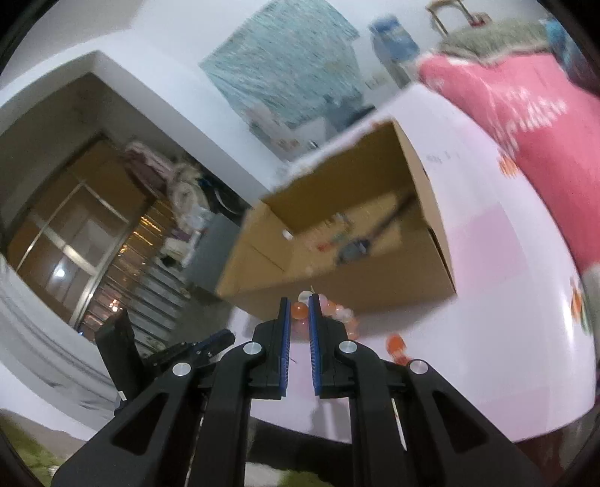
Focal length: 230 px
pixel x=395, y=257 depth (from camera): 0.5 ft
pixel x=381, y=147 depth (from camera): 1.0 ft
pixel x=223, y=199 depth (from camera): 7.0 ft
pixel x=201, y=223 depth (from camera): 5.5 ft
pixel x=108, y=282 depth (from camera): 5.9 ft
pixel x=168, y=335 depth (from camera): 7.0 ft
